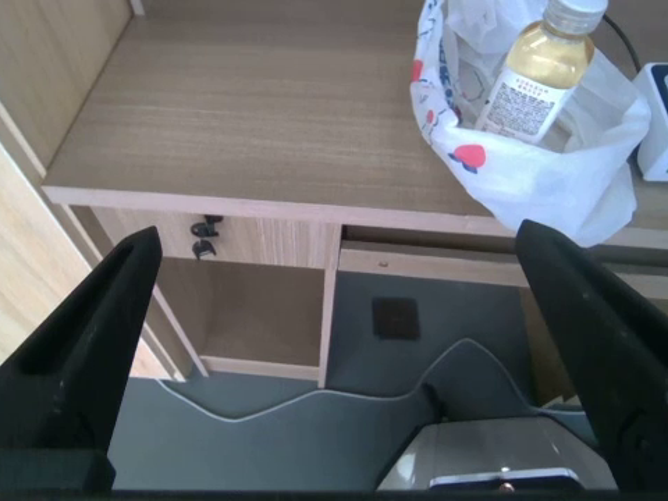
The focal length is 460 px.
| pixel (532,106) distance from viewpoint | 41.5 centimeters. |
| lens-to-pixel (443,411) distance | 108.2 centimeters. |
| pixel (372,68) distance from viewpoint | 60.3 centimeters. |
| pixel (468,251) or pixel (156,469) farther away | Pixel (156,469). |
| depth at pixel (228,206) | 47.4 centimeters. |
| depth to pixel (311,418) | 104.9 centimeters. |
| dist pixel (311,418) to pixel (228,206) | 72.1 centimeters. |
